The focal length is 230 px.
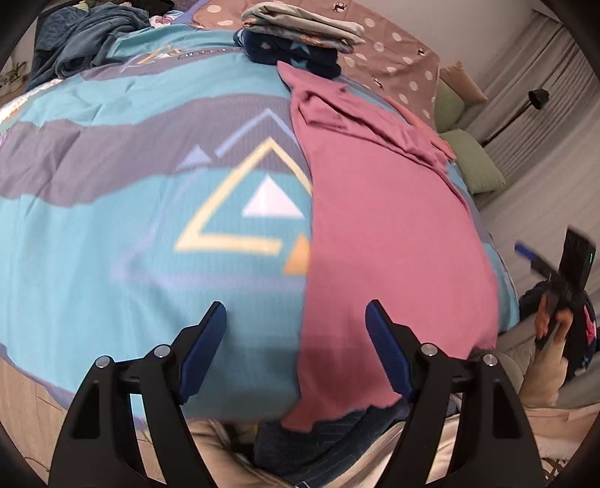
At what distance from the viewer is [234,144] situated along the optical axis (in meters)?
0.196

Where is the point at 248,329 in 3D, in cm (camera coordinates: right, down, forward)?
(-2.7, 4.8, 12.2)

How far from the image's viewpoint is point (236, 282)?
133 millimetres

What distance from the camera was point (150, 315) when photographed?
0.110m

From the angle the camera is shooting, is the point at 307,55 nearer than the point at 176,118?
No

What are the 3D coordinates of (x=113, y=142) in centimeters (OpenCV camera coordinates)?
(-25.7, -14.3, 22.1)

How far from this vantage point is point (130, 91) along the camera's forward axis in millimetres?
295

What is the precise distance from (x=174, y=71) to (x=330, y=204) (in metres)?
0.464

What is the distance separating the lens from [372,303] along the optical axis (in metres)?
0.107

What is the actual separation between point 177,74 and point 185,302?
0.464 m

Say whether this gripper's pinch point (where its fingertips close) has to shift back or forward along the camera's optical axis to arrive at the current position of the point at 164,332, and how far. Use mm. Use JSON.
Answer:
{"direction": "back", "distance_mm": 23}

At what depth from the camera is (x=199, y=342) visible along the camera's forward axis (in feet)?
0.258

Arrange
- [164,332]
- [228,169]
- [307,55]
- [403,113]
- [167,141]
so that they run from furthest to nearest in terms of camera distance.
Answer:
[403,113]
[307,55]
[167,141]
[228,169]
[164,332]

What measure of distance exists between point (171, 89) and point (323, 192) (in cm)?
36.4

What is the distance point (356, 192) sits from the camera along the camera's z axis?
0.207 metres

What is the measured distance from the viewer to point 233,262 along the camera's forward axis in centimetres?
13.8

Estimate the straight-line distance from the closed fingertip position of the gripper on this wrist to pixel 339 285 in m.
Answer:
0.035

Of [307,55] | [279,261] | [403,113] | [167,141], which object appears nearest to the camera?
[279,261]

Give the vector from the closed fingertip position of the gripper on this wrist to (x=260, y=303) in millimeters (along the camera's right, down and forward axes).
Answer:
(-21, -1, 0)

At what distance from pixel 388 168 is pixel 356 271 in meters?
0.177

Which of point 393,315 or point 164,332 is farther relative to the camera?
point 393,315

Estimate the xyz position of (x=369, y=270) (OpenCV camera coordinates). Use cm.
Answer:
(5.4, 2.0, 16.7)

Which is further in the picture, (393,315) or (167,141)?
(167,141)

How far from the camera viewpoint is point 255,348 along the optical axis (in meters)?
0.118

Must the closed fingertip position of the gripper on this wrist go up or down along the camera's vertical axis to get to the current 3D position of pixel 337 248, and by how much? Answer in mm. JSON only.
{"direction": "up", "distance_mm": 32}

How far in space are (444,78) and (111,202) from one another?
1.842 metres
